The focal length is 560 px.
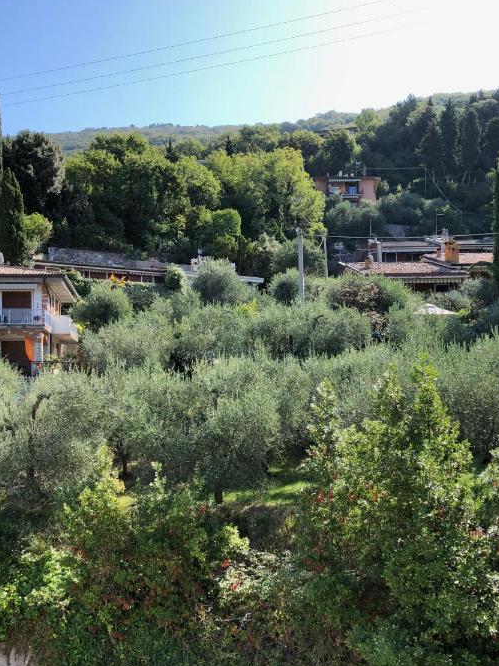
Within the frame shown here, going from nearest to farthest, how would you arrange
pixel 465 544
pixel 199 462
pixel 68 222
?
1. pixel 465 544
2. pixel 199 462
3. pixel 68 222

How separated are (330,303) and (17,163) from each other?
29.6 m

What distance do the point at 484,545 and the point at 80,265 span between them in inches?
1626

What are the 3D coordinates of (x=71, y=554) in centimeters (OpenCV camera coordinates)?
(-380, 473, 1198)

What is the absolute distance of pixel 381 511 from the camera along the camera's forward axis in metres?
8.68

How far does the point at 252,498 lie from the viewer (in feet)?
50.1

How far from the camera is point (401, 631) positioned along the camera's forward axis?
7941 mm

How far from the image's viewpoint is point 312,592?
29.2 ft

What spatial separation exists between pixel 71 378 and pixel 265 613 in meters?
9.63

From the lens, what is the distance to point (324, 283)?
3813 centimetres

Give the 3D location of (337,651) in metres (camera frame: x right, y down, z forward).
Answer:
(1.54, 5.56, 9.54)

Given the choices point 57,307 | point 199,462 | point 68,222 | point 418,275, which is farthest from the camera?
point 68,222

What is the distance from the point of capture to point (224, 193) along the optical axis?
59.7 m

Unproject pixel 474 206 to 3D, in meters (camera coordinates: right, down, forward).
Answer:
(29.72, -16.66, 74.26)

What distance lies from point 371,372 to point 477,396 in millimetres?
3640

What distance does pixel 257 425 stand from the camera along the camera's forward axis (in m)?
14.7

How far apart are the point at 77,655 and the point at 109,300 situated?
26.1 m

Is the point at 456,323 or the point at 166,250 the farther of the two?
the point at 166,250

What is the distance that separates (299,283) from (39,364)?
54.4 ft

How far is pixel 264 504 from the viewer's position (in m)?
14.8

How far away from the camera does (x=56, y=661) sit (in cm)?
1148

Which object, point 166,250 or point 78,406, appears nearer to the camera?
point 78,406

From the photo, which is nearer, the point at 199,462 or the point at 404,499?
the point at 404,499
